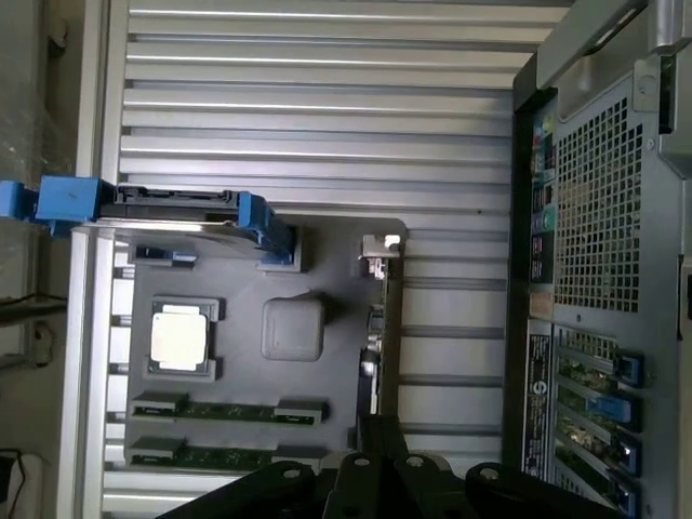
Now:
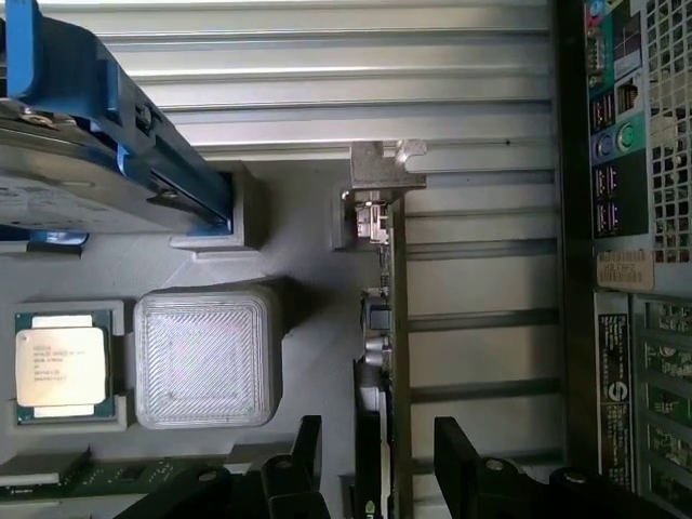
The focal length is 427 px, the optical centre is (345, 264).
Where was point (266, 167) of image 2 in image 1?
[315, 218]
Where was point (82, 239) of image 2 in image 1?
[194, 258]
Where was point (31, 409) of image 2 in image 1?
[158, 362]
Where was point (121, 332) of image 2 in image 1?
[216, 319]
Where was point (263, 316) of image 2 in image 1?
[318, 313]
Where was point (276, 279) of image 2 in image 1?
[317, 294]
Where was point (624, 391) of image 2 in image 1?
[544, 388]
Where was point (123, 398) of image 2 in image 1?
[214, 361]
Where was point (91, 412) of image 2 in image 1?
[194, 369]
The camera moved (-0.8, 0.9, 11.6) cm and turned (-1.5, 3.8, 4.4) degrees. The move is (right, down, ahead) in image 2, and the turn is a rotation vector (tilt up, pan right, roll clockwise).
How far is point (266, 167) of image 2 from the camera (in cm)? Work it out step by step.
Match in image 1: (315, 218)
Lens distortion: small
Corrected for the turn = (315, 218) rotated by (1.5, -3.8, -4.4) degrees = (282, 210)
Shift in y = 210 - 167 = 43 px
Pixels from centre = 210 - 264 = -54 px
Depth = (focal length * move down - pixels from centre * move ahead) / shift = (427 * 0.9 - (-54) * 11.6) / 43 = (384.3 - (-626.4)) / 43 = 1010.7 / 43 = 23.5 cm
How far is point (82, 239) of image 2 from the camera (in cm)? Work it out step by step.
Match in image 1: (194, 258)
Lens distortion: small
Corrected for the turn = (194, 258) rotated by (1.5, -3.8, -4.4) degrees = (161, 260)
Shift in x = 161 - 82 = 79 px
Pixels from centre = 161 - 345 = -184 px
Depth = (focal length * move right - pixels from centre * move ahead) / shift = (427 * (-0.8) - (-184) * 11.6) / 79 = (-341.6 - (-2134.4)) / 79 = 1792.8 / 79 = 22.7 cm
